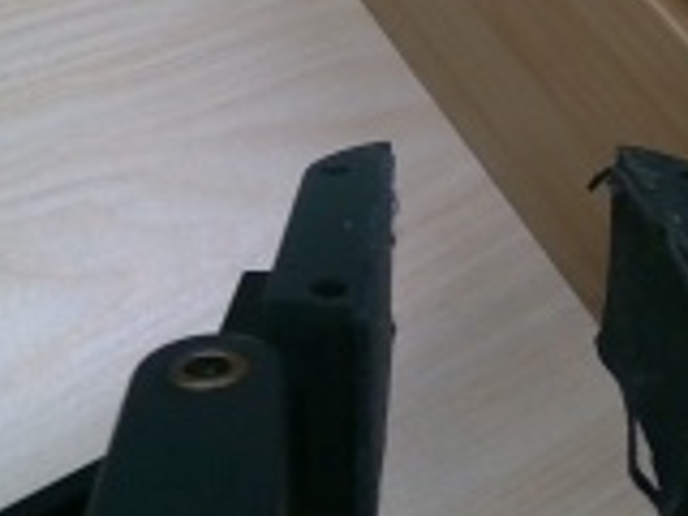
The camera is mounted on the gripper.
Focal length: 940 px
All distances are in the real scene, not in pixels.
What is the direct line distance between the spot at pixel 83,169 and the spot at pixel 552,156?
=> roughly 10.0 cm
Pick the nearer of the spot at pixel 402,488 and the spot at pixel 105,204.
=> the spot at pixel 402,488
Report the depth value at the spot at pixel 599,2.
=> roughly 14.7 cm
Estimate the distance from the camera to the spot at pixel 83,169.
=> roughly 20.5 cm
